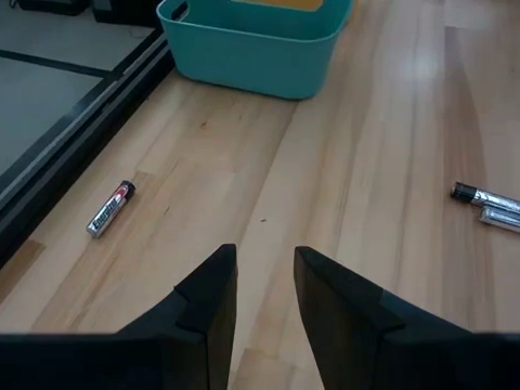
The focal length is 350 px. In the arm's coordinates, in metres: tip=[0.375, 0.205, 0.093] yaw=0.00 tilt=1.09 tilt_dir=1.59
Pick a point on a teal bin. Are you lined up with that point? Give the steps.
Teal bin: at (249, 47)
Going straight down, the gripper lands at: (261, 357)
Offset right in the image ≈ 0.002 m
Offset up in the image ≈ 0.209 m
Image right, in the arm's axes = (cos(yaw), sin(yaw)) = (cos(0.00), sin(0.00)) = (1.000, 0.000)
Image up, in the arm's axes = (-sin(yaw), cos(yaw)) = (0.000, 1.000)
Move = offset right * image right + offset up * image up = 0.002 * (1.000, 0.000) + 0.209 * (0.000, 1.000) = (0.002, 0.209) m
New position = tip + move = (0.375, 0.205) + (0.002, 0.209) = (0.377, 0.414) m
Length of the move = sqrt(0.002^2 + 0.209^2) = 0.209 m
Lined up (within 0.02 m)? 0.209 >= 0.02, so no
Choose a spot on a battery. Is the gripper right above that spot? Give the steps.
Battery: at (125, 191)
Going straight down, the gripper lands at: (261, 357)
Offset right in the image ≈ -0.086 m
Offset up in the image ≈ 0.103 m
Image right, in the arm's axes = (cos(yaw), sin(yaw)) = (cos(0.00), sin(0.00)) = (1.000, 0.000)
Image up, in the arm's axes = (-sin(yaw), cos(yaw)) = (0.000, 1.000)
Move = offset right * image right + offset up * image up = -0.086 * (1.000, 0.000) + 0.103 * (0.000, 1.000) = (-0.086, 0.103) m
New position = tip + move = (0.375, 0.205) + (-0.086, 0.103) = (0.289, 0.308) m
Length of the move = sqrt((-0.086)^2 + 0.103^2) = 0.134 m
Lined up (within 0.02 m)? 0.134 >= 0.02, so no
